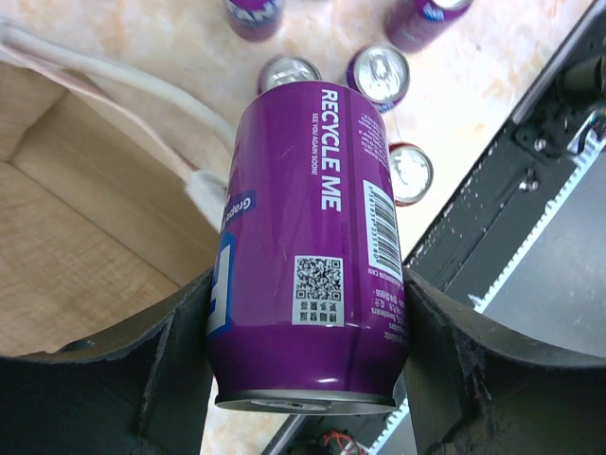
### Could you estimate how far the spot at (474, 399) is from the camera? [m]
0.072 meters

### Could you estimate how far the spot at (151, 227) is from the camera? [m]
0.460 meters

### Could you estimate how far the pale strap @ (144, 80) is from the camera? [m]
0.436 meters

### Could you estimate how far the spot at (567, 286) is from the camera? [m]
0.514 meters

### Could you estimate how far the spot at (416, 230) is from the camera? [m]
0.491 meters

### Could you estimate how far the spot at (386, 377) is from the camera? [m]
0.100 meters

